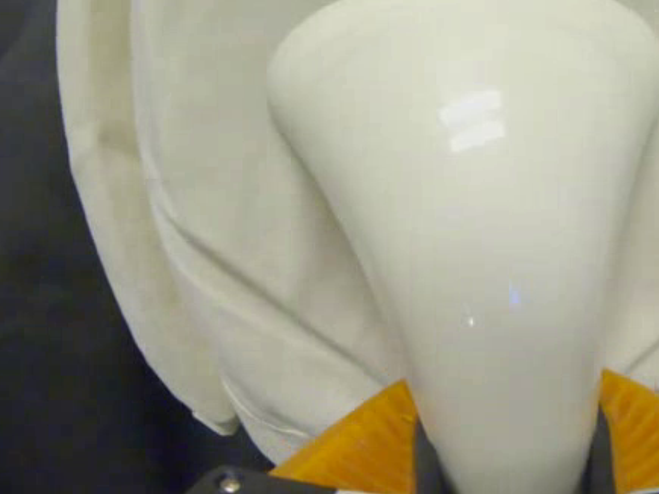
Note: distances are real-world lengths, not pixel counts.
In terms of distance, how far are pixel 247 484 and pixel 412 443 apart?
43 mm

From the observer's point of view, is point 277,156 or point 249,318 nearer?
point 277,156

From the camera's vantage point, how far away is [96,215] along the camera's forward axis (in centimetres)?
20.3

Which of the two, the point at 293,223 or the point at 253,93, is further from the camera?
the point at 293,223

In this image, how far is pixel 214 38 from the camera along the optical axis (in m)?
0.133

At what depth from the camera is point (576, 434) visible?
0.099 metres

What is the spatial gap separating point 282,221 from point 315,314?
0.042 metres

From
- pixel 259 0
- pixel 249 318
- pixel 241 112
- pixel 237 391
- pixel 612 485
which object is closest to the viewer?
pixel 612 485

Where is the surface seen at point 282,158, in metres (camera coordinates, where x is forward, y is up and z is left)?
(0.151, 0.030, 0.015)

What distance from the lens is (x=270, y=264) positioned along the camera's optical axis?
172 millimetres

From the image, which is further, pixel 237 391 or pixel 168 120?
pixel 237 391

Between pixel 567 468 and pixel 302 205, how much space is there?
0.114 metres

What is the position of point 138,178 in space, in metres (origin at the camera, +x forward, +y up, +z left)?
(0.195, 0.028, 0.082)

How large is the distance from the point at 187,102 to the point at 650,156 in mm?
144

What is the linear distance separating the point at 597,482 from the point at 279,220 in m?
0.124

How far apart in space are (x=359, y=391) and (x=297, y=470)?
10.1 centimetres

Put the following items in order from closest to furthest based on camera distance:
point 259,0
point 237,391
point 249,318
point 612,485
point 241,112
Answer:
point 612,485 < point 259,0 < point 241,112 < point 249,318 < point 237,391

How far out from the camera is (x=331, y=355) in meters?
0.190

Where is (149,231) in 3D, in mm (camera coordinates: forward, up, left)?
(207, 4, 80)

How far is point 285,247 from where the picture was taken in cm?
16.8

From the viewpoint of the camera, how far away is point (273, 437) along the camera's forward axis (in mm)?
236

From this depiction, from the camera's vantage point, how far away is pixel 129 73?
17.3cm

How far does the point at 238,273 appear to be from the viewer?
0.577 ft
